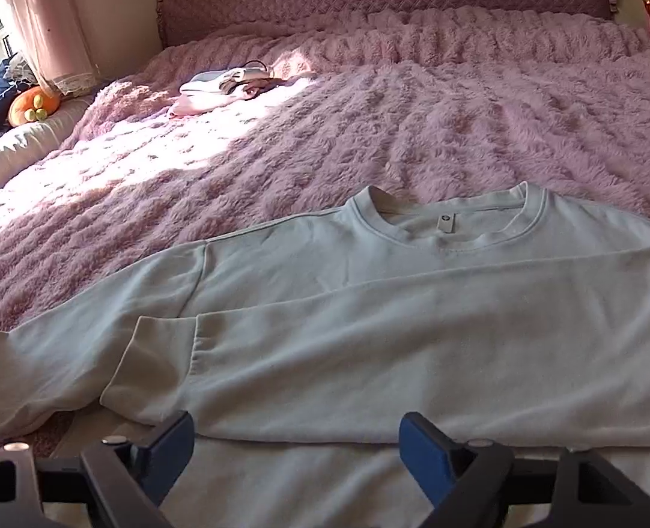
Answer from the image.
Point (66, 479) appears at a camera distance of 7.3 centimeters.
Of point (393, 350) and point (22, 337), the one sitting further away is point (22, 337).
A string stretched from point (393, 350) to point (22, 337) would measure 36.0 centimeters.
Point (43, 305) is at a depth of 41.5 centimeters.
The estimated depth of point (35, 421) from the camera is 26.1 centimeters.
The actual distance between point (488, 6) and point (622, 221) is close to 153.5 centimeters.
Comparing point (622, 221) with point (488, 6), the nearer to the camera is point (622, 221).
